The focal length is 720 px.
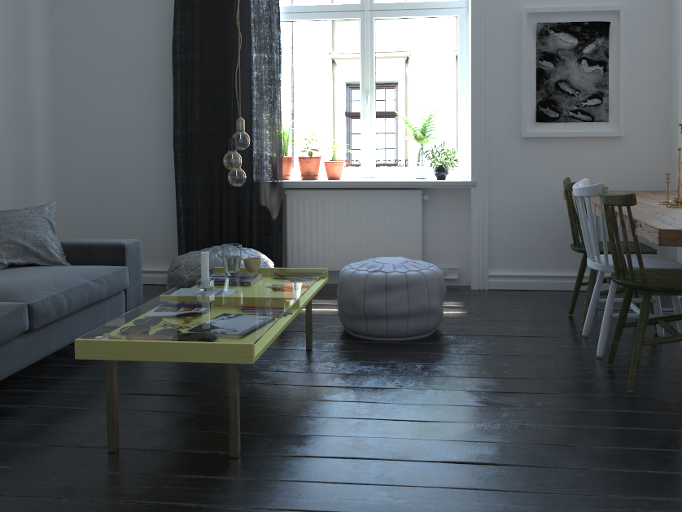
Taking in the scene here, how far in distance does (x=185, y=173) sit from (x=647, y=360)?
130 inches

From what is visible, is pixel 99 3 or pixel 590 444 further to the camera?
pixel 99 3

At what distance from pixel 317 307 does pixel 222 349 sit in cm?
229

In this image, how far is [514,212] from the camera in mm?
4992

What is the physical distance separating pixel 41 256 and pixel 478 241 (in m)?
2.80

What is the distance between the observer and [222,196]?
5133mm

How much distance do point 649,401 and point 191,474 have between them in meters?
1.78

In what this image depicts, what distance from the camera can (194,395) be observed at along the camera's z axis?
307cm

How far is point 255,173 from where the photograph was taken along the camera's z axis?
5.11 metres

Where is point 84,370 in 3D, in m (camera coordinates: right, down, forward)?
(-1.18, 0.52, 3.43)

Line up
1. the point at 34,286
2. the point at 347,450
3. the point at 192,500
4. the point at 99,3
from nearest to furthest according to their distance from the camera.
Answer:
the point at 192,500, the point at 347,450, the point at 34,286, the point at 99,3

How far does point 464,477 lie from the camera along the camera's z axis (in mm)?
2291

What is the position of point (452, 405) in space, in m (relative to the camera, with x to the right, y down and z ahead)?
(0.44, 0.59, 2.89)

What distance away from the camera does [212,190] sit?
5.15 meters

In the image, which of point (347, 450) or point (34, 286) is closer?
point (347, 450)

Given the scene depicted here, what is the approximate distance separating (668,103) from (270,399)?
3443 mm

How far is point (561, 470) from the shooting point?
7.63ft

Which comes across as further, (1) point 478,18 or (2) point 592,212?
(1) point 478,18

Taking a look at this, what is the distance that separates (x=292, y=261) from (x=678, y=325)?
276 cm

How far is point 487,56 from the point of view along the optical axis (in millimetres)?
4825

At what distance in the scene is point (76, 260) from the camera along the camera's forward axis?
4.15 meters

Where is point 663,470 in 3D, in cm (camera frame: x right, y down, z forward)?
(101, 67, 230)

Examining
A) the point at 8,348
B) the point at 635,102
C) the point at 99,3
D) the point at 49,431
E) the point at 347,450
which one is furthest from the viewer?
the point at 99,3
